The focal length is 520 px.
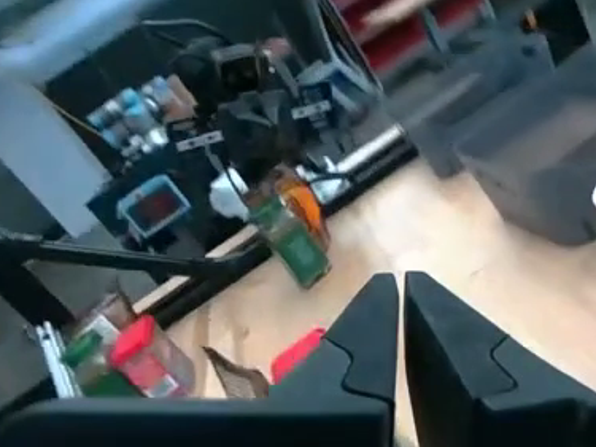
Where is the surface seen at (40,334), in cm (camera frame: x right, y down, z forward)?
(-34.4, 14.9, 73.2)

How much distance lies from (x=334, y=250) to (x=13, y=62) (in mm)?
3756

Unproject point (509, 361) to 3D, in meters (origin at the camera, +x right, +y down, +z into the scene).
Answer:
(0.027, 0.018, 0.065)

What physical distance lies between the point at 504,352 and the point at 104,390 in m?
0.57

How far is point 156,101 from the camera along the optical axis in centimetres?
282.3

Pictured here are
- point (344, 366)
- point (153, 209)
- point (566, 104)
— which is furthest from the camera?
point (153, 209)

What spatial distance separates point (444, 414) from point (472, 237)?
43.7 cm

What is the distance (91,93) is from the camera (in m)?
3.57

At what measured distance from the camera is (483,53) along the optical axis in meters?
0.67

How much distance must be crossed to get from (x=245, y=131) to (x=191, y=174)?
2.42 m

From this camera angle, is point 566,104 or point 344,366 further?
point 566,104

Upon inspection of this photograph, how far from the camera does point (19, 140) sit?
382.6 cm

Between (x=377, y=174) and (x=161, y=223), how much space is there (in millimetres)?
2278

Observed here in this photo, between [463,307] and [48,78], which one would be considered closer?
[463,307]

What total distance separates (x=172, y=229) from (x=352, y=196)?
7.824 feet

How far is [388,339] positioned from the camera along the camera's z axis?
0.07 metres

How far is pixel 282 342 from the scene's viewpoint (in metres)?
0.54

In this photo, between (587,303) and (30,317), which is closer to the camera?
(587,303)

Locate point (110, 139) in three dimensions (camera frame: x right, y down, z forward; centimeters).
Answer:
(-100.0, -45.6, 285.1)

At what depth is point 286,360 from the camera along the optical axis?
35.5 centimetres

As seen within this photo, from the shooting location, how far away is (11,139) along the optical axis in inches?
150.40

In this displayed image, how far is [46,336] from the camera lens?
28.70 inches

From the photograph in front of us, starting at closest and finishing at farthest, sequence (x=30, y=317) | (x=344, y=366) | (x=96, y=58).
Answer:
(x=344, y=366)
(x=30, y=317)
(x=96, y=58)
